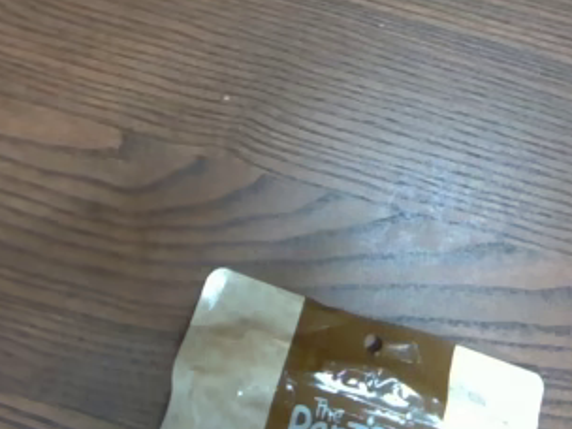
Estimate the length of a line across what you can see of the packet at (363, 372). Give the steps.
Physical span ≈ 15.5 cm
Endpoints: (174, 372), (529, 372)
Span in pixels = 529 − 174 = 355 px
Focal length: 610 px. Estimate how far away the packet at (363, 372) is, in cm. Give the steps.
Depth = focal length × physical span / span in pixels = 610 × 15.5 / 355 = 26.6 cm
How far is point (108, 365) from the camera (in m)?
0.265
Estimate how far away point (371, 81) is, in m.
0.288
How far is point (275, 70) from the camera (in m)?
0.287
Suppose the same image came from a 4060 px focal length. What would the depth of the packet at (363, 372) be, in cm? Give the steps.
Depth = focal length × physical span / span in pixels = 4060 × 15.5 / 355 = 177.3 cm
